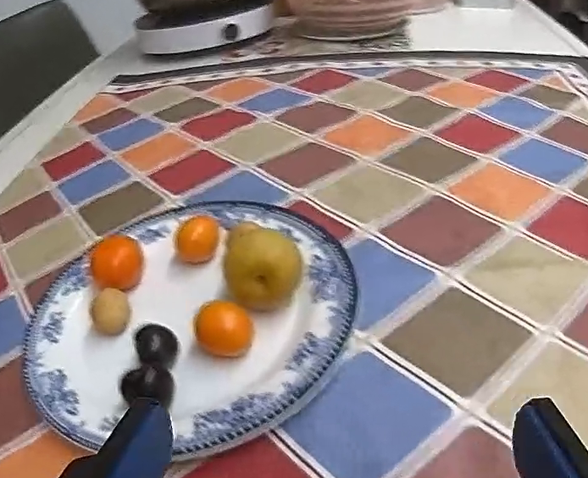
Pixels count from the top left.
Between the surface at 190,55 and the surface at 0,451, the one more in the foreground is the surface at 0,451.
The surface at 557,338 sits 27.0 cm from the camera.
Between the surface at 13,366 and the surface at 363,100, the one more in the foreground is the surface at 13,366.
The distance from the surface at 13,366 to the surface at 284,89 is 45.0 cm.
